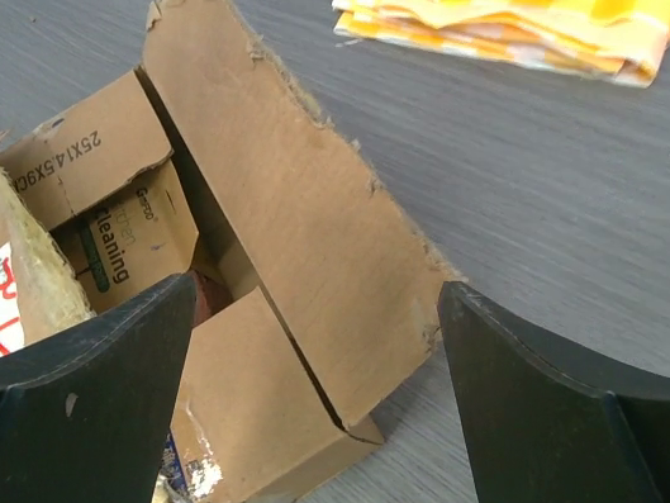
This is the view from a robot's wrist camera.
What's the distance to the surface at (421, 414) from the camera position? 26.8 cm
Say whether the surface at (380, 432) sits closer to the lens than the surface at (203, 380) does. No
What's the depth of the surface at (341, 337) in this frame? 19.0 cm
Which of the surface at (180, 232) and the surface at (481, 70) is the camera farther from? The surface at (481, 70)
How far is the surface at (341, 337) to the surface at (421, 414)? 10.5 cm
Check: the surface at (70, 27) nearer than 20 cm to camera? No
